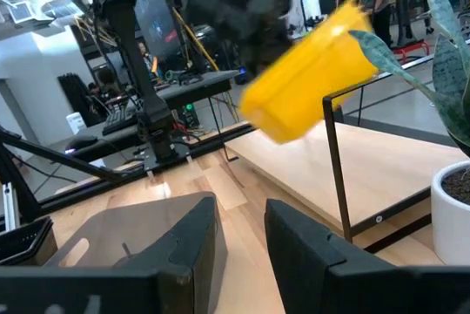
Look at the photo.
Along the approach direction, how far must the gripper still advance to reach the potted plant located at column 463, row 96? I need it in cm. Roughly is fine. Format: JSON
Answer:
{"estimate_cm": 11}
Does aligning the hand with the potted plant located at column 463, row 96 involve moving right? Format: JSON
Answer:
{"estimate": true}
